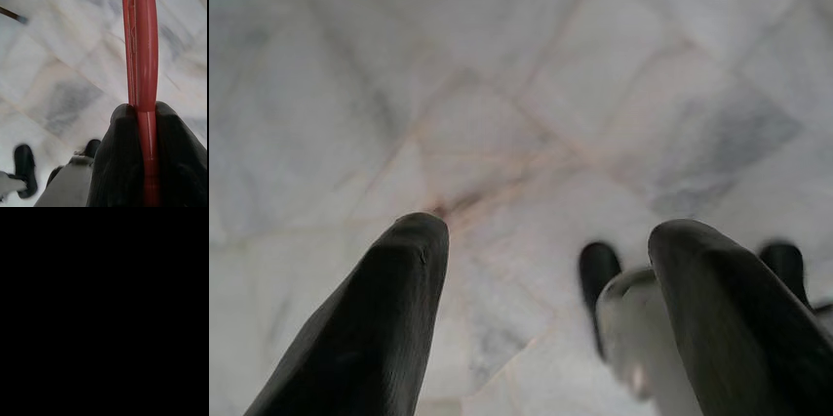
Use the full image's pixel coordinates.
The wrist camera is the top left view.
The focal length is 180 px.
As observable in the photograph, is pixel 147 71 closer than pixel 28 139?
Yes

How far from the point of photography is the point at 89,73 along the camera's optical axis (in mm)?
673

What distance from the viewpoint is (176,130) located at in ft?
0.21

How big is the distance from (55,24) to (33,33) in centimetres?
9.3

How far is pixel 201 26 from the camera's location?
0.66 meters

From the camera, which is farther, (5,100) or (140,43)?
(5,100)

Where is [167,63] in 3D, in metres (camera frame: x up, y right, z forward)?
(0.151, 0.248, 0.656)

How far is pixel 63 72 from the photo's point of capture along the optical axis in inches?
26.74

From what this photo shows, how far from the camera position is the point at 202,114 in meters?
0.64

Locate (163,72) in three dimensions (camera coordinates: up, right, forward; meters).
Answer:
(0.118, 0.229, 0.656)

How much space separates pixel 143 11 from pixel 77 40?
658 millimetres

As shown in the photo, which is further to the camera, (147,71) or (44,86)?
(44,86)

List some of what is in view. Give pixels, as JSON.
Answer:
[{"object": "red plastic hanger", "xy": [141, 56]}]

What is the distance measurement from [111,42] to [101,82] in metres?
0.17

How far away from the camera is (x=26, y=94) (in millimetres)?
684

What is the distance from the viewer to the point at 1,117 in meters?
0.69

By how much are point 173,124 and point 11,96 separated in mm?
727

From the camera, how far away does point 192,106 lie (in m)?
0.65
